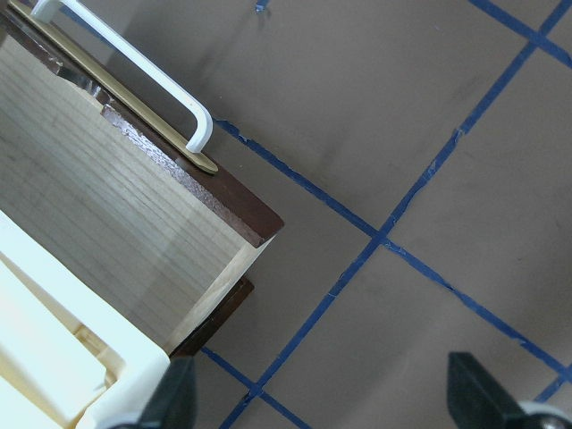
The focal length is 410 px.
end effector line-up move for the white handle	left by 7 cm, up by 11 cm
axial distance tip to the white handle	15 cm
